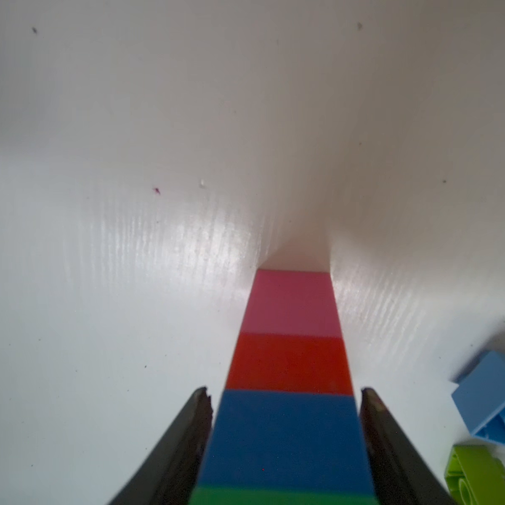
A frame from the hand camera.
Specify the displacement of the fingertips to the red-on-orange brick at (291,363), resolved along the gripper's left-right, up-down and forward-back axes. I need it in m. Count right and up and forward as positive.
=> [+0.002, +0.027, -0.007]
